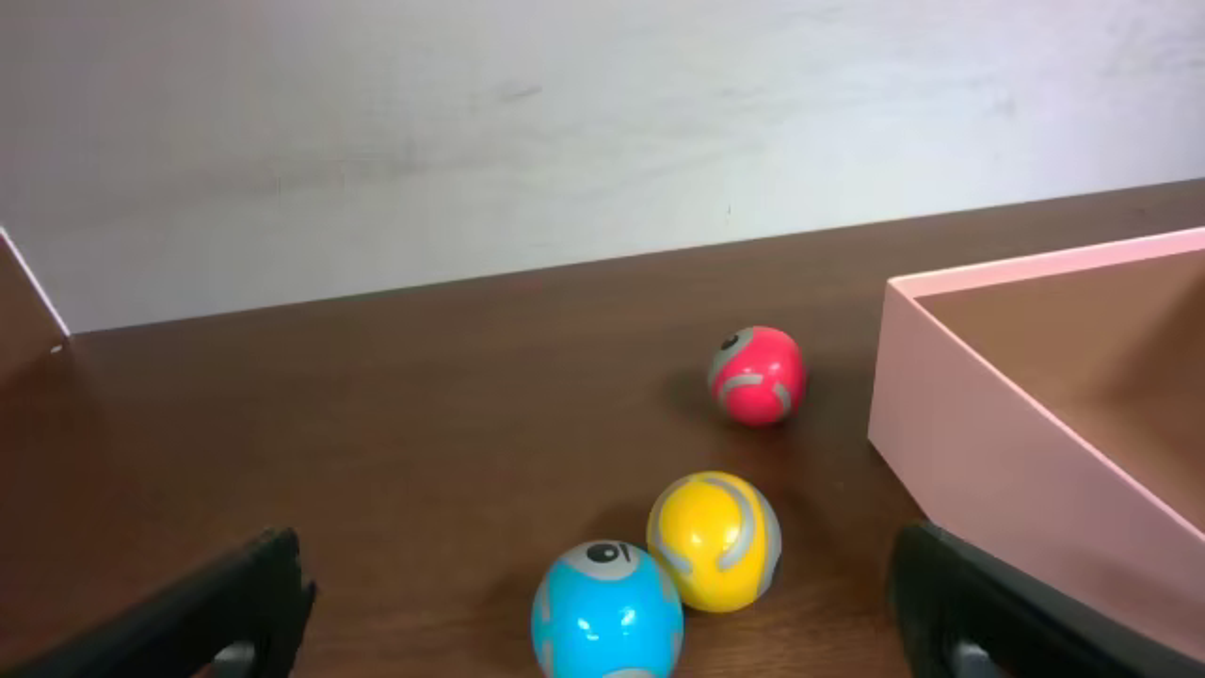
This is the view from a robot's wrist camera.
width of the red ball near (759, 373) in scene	2.2 inches.
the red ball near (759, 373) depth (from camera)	13.7 inches.
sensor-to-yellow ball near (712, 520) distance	9.8 inches.
